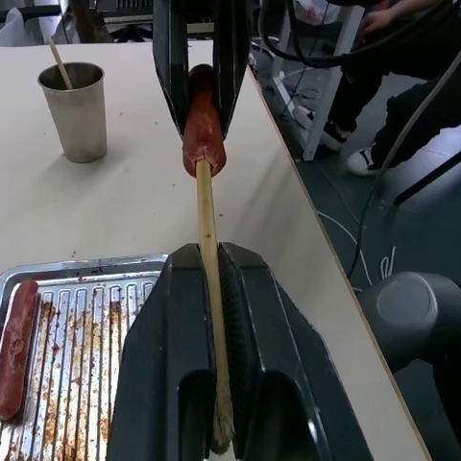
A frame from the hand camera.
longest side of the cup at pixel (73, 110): 10.4 cm
